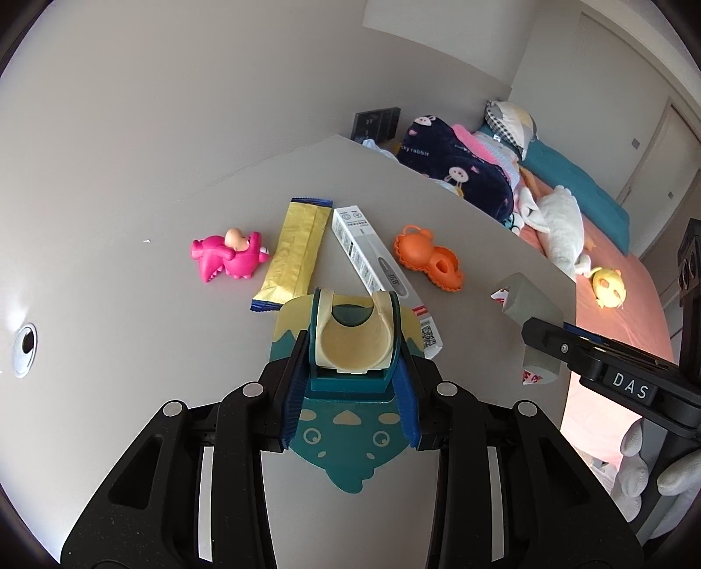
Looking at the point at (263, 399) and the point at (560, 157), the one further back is the point at (560, 157).
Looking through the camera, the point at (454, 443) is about 5.5 cm away.
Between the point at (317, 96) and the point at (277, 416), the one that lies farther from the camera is the point at (317, 96).
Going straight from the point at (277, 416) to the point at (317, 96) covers 43.5 cm.
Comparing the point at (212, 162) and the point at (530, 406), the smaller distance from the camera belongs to the point at (530, 406).
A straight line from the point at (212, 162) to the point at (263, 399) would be 32.2 cm long.
